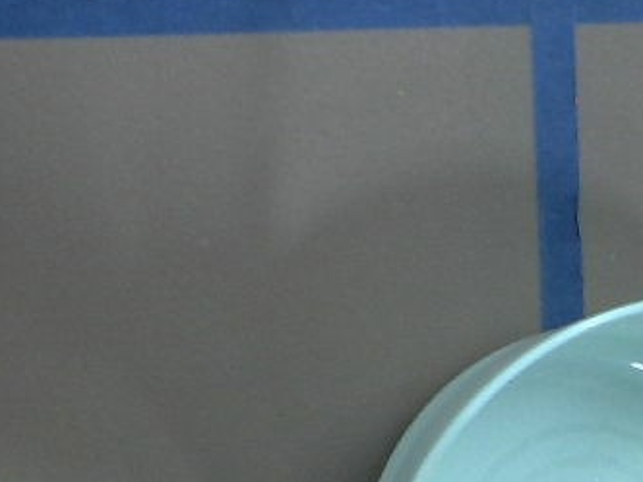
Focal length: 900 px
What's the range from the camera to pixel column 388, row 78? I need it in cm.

It's 18.6 centimeters away.

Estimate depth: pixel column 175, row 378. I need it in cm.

Maybe 18.5 centimeters.

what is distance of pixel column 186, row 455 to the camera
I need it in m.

I'd say 0.187 meters.

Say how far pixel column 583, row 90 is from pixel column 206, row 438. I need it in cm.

About 10.9 centimeters, straight-line.

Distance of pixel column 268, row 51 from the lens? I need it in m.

About 0.181 meters from the camera.

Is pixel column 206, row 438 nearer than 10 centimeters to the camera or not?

no

